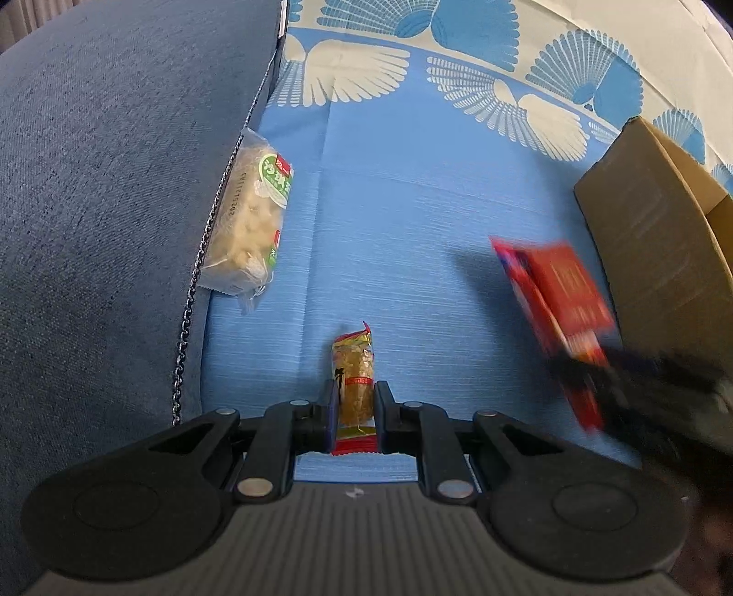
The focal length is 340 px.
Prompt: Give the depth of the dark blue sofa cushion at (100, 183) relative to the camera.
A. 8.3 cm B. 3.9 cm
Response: A

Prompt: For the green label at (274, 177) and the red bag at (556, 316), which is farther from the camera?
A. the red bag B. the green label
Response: B

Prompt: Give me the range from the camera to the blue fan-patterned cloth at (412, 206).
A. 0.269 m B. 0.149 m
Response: A

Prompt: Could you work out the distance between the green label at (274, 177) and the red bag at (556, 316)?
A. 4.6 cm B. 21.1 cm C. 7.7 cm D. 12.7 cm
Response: B

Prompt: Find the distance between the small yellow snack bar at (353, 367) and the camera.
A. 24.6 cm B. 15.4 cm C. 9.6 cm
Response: B

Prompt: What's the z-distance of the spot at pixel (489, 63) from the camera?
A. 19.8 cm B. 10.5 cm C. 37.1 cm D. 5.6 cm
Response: C

